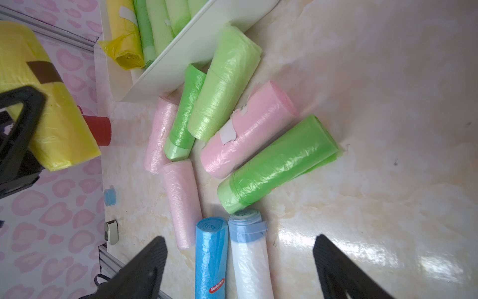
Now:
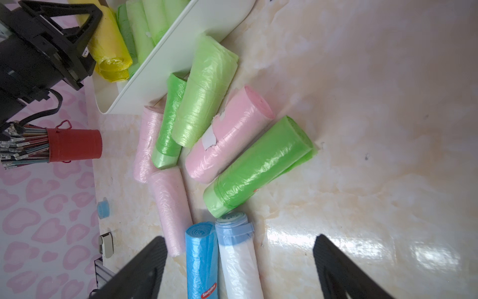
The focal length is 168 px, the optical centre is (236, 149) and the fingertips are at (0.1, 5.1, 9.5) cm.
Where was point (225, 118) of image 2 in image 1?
[247, 113]
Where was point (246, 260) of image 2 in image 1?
[259, 258]
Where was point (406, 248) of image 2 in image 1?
[433, 260]
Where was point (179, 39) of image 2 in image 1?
[203, 28]
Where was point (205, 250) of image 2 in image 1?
[215, 245]
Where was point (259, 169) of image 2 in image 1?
[280, 168]
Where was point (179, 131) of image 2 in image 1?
[195, 123]
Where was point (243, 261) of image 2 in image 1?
[256, 259]
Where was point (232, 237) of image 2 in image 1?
[246, 234]
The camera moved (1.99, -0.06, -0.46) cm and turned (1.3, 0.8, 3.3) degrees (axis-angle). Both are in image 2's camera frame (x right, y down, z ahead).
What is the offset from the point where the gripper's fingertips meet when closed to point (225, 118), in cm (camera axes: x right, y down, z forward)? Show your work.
Match in image 1: (247, 113)
Lens distortion: small
Corrected for the turn = (247, 113) rotated by (-1.3, -0.8, -3.3) degrees = (243, 116)
Shift in x = 243 - 225 = 18 px
Pixels from centre = 243 - 236 = 7 px
Depth = (focal length × move right - pixels from centre × move ahead) / shift = (168 × 1.99 - 7 × (-0.46)) / 18 = (334.32 - (-3.22)) / 18 = 337.54 / 18 = 18.8 cm
Right of the camera ≈ -1.2 cm
Down from the camera ≈ -3.2 cm
Offset = (right, down, depth) - fingertips = (-1.2, -3.2, 18.8) - (0.1, 5.1, 9.5) = (-1.3, -8.3, 9.3) cm
Would the fingertips close on that exact spot? no
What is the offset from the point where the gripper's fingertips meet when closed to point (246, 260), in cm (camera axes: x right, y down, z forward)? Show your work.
Match in image 1: (259, 258)
Lens distortion: small
Corrected for the turn = (259, 258) rotated by (-1.3, -0.8, -3.3) degrees = (263, 262)
Shift in x = 263 - 246 = 17 px
Pixels from centre = 263 - 236 = 27 px
Depth = (focal length × move right - pixels from centre × move ahead) / shift = (168 × 1.99 - 27 × (-0.46)) / 17 = (334.32 - (-12.42)) / 17 = 346.74 / 17 = 20.4 cm
Right of the camera ≈ 1.2 cm
Down from the camera ≈ 12.5 cm
Offset = (right, down, depth) - fingertips = (1.2, 12.5, 20.4) - (0.1, 5.1, 9.5) = (1.1, 7.4, 10.9) cm
Would the fingertips close on that exact spot? no
